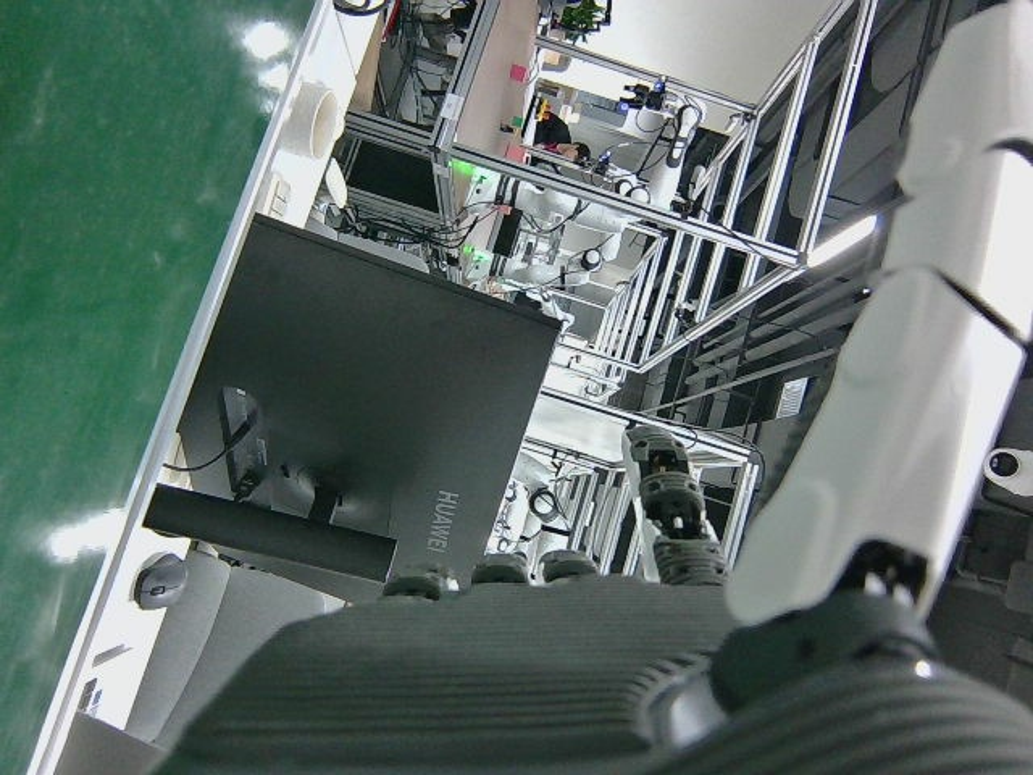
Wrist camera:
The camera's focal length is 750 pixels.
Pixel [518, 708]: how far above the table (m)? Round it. Its height is 0.12 metres.
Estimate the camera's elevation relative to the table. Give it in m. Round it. The camera is at 0.10 metres.
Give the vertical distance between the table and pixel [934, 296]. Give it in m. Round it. It's 0.15 metres up.
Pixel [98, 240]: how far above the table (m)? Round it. It's 0.00 metres up.
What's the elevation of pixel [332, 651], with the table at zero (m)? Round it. Its height is 0.09 metres.
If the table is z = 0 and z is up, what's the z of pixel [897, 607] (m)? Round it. Its height is 0.15 metres.
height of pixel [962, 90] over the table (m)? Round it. Its height is 0.15 metres.
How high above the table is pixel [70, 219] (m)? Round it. Its height is 0.00 metres.
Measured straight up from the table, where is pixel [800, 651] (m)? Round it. It's 0.14 metres up.
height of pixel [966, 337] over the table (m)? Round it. It's 0.15 metres up.
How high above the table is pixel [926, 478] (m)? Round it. Its height is 0.15 metres.
